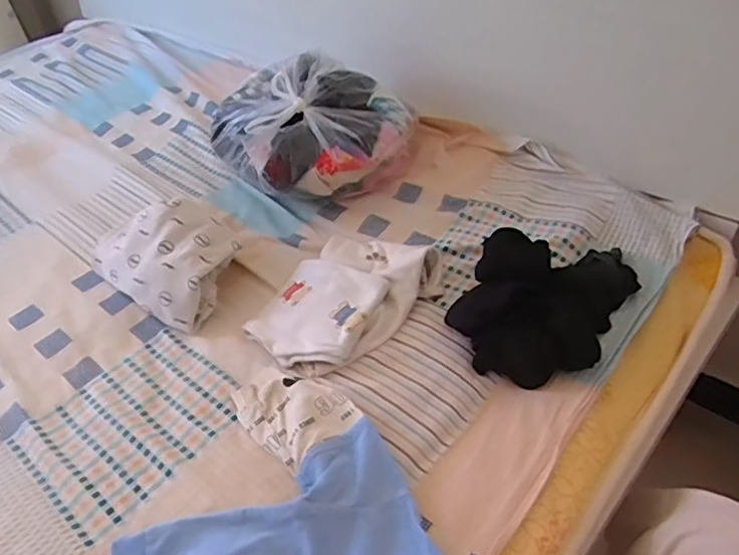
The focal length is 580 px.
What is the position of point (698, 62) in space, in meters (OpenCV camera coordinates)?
(0.381, -0.249, 0.672)

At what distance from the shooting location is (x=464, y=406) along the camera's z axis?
1.987ft

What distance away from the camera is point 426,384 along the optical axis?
61.8cm

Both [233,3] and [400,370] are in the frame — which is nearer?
[400,370]

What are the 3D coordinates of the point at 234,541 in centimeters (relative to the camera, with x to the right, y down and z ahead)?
(-11.6, 22.6, 49.8)

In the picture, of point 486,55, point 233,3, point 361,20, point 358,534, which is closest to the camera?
point 358,534

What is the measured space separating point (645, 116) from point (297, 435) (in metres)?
0.632

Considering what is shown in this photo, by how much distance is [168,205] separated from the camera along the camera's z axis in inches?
29.75

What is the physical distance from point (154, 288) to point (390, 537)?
41.1 cm

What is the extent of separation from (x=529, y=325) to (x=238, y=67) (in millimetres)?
909

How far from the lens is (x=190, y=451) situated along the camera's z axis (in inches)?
22.90

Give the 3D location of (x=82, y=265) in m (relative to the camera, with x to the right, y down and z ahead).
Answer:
(-0.410, -0.017, 0.829)

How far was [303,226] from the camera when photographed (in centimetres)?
84.1

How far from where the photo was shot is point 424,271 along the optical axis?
71.1 centimetres

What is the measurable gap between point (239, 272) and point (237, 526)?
0.368 meters

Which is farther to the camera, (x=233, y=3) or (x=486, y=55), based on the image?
(x=233, y=3)

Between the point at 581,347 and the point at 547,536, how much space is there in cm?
20.0

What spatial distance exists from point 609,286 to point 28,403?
677mm

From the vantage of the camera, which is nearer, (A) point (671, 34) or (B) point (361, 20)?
(A) point (671, 34)

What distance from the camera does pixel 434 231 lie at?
2.654 feet

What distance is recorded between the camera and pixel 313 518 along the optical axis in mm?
506

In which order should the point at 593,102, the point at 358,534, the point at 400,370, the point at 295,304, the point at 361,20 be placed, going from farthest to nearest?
the point at 361,20 → the point at 593,102 → the point at 295,304 → the point at 400,370 → the point at 358,534

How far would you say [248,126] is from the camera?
82.0 centimetres
